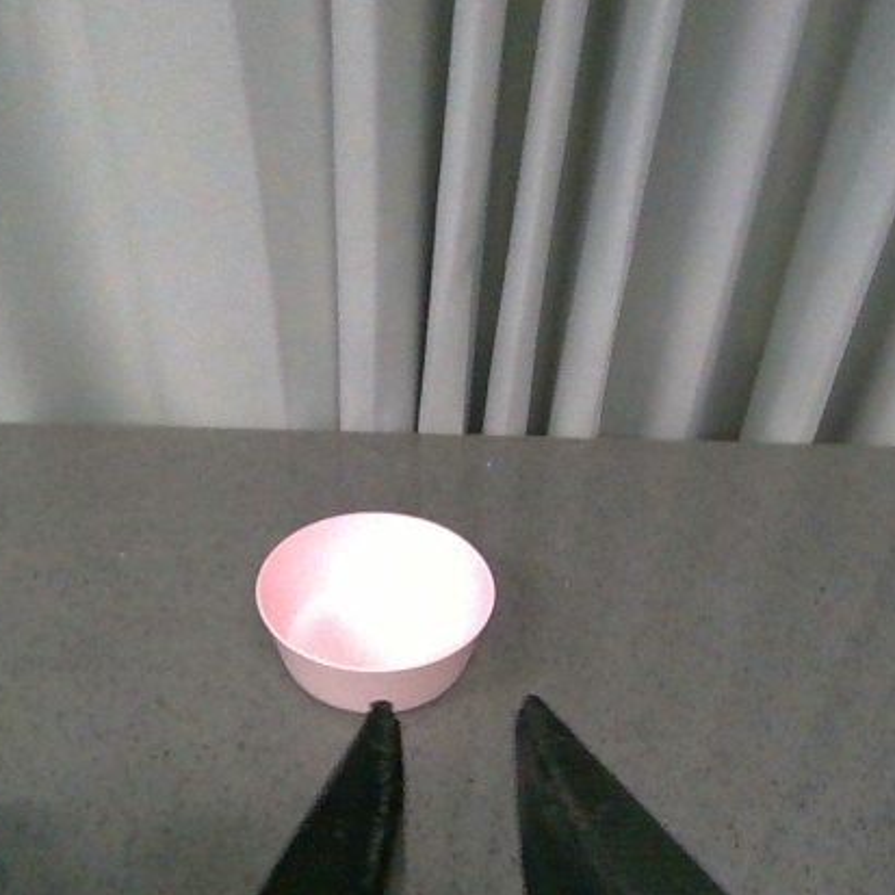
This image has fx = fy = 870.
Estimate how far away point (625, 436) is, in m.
0.66
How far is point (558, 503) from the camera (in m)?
0.58
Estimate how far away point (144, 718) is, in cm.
42.3
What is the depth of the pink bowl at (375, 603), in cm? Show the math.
Real size ≈ 11.5 cm
Opposite edges: (261, 613), (490, 613)
Size in the image = 490 − 261 = 229 px
Distance = focal length × real size ÷ size in the image = 870 × 11.5 ÷ 229 = 43.7 cm
